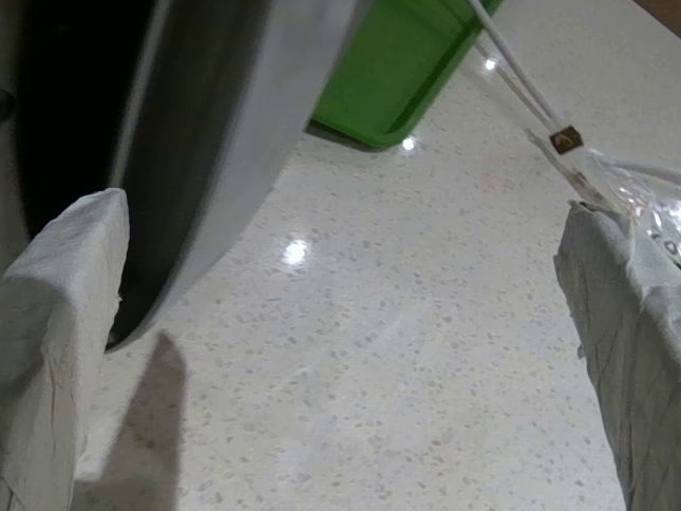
Q: Say how far point [640, 100] is from point [82, 259]. Answer in centimeters. Round it. Answer in JSON.
A: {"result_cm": 54}
Q: Say how far point [419, 7] is from point [526, 206]. Answer in centimeters. Round it. Answer in JSON.
A: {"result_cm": 16}
Q: Say how far point [557, 112] is from point [451, 225]. Answer in centimeters. Round it. Answer in JSON.
A: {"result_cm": 15}
Q: Is it point [557, 112] or point [630, 77] that's closer to the camera? Answer in JSON.
A: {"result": "point [557, 112]"}
